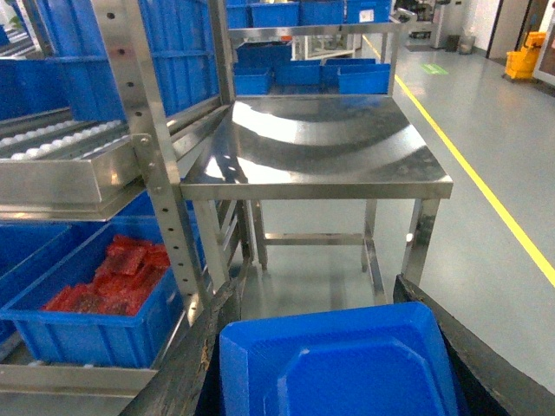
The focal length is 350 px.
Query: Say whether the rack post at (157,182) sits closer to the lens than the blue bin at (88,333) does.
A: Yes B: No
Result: A
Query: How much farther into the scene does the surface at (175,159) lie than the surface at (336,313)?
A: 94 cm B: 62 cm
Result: B
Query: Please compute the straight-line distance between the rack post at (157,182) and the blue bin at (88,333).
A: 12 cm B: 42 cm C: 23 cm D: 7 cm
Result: B
